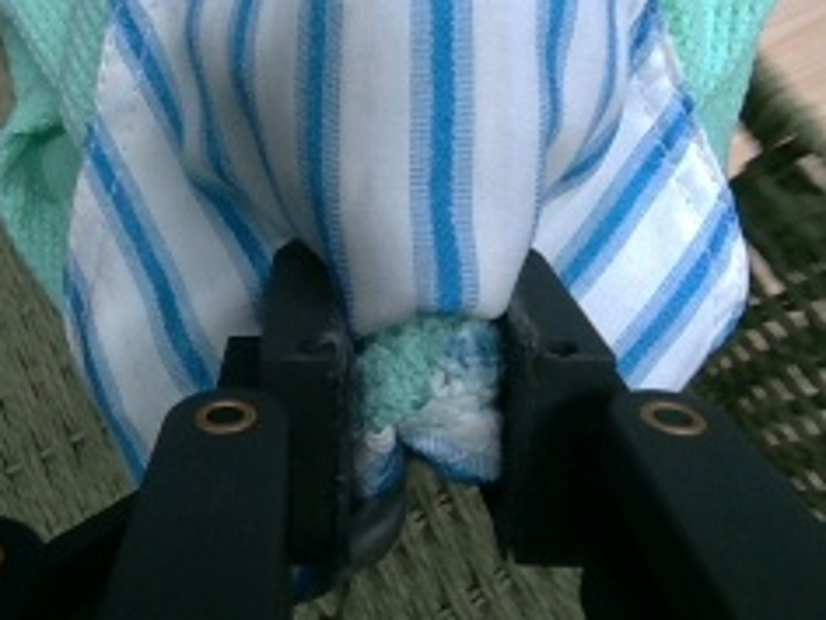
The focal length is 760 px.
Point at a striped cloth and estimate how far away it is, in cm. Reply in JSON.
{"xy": [390, 92], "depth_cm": 8.2}
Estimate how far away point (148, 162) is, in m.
0.109
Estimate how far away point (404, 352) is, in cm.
8.6
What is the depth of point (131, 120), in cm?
10.9
